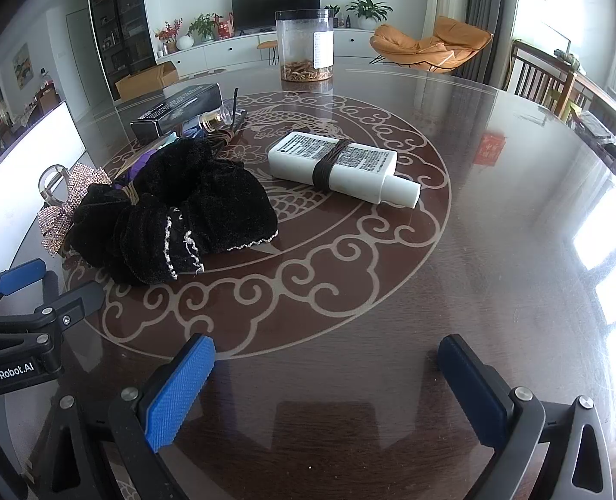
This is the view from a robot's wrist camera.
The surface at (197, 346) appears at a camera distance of 101 millimetres.
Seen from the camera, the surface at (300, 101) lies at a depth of 293 millimetres.
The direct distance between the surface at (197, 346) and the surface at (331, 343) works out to 61 millimetres.
